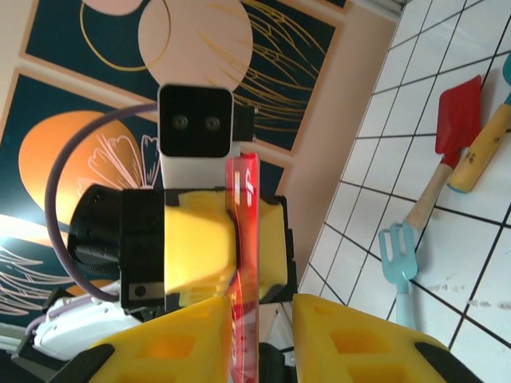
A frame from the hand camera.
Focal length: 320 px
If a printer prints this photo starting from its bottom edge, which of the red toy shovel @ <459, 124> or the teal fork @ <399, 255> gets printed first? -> the teal fork
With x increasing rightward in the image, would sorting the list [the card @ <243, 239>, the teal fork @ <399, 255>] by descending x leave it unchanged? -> no
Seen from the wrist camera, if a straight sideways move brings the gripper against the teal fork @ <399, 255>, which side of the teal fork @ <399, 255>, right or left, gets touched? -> left
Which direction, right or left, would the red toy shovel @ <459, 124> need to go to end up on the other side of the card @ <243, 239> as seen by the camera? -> left
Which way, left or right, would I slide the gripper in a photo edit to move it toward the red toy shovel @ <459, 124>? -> right
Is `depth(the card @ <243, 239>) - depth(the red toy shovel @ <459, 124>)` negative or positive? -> negative
